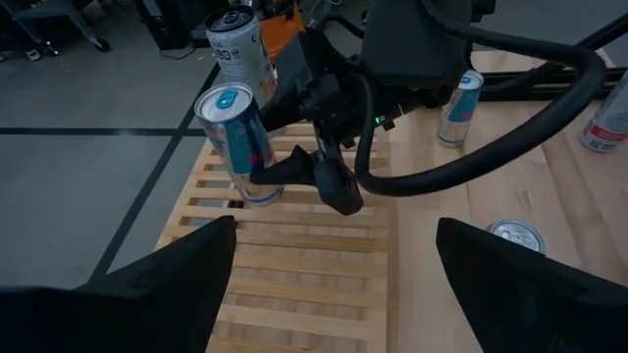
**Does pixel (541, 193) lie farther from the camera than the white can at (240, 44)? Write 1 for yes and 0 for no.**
1

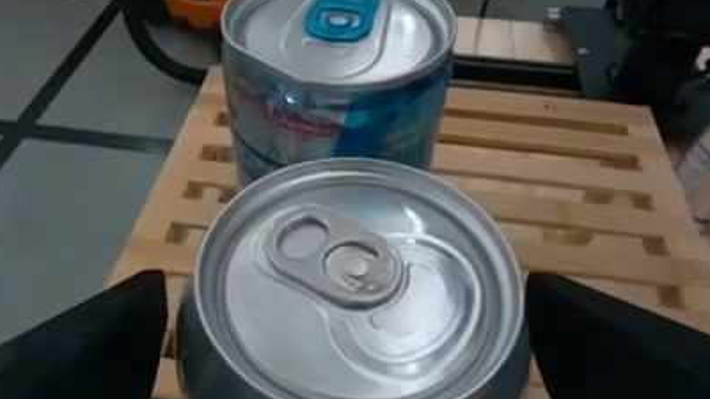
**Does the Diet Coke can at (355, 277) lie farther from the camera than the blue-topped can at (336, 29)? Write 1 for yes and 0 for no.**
0

